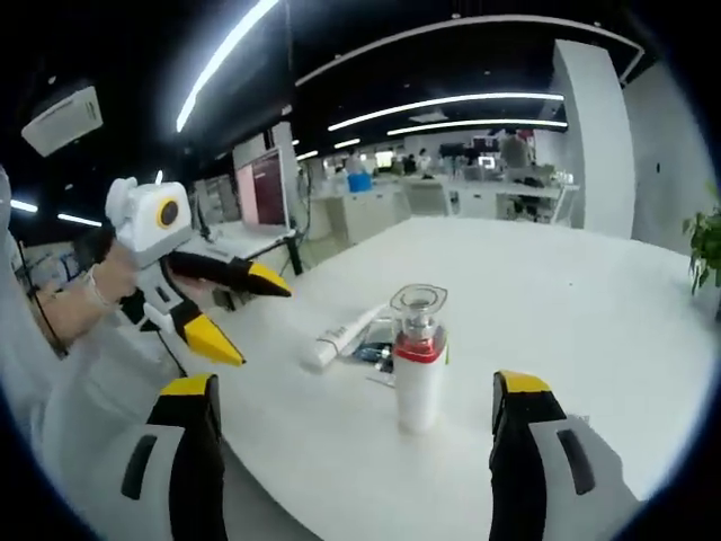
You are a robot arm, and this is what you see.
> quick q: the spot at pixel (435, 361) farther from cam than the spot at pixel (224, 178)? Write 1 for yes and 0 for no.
0
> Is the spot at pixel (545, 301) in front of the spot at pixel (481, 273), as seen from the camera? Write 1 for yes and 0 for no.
1
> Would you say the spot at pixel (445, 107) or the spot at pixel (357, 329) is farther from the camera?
the spot at pixel (445, 107)
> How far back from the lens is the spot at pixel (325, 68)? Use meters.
around 2.402 meters
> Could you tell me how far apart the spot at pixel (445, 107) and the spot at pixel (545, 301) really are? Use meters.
around 5.236 meters
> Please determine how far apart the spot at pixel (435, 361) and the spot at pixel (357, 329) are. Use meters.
around 0.228 meters
